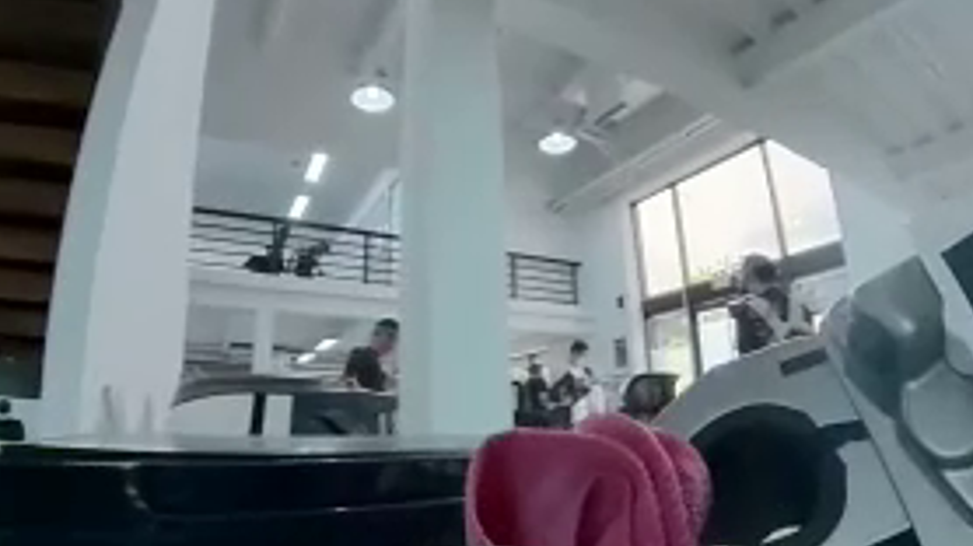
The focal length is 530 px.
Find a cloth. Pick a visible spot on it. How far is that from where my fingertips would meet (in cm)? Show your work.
Where the fingertips would meet: pixel (509, 540), depth ≈ 11.0 cm
Cloth: pixel (589, 491), depth ≈ 14.0 cm
Ahead = object depth - fingertip depth = 14.0 - 11.0 = 3.0 cm
Right of the fingertips ≈ 2.4 cm
Down from the fingertips ≈ 0.1 cm
Total distance = √(ahead² + right² + down²) = √(3.0² + 2.4² + 0.1²) = 3.8 cm
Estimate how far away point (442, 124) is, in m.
1.374
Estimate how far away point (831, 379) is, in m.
0.142
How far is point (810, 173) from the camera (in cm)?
544.8
